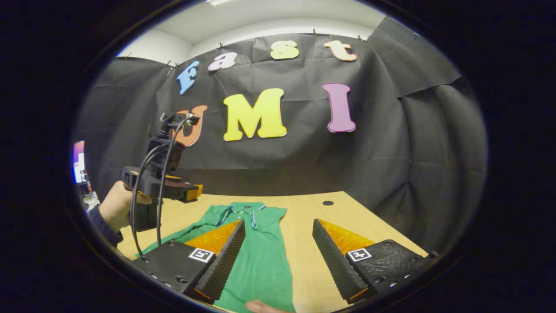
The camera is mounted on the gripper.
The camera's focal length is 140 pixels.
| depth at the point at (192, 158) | 74.5 cm |
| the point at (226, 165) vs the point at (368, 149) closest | the point at (368, 149) |
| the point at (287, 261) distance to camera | 26.1 cm |
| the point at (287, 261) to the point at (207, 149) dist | 74.8 cm |
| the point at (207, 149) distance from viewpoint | 74.2 cm |
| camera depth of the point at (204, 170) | 74.0 cm |
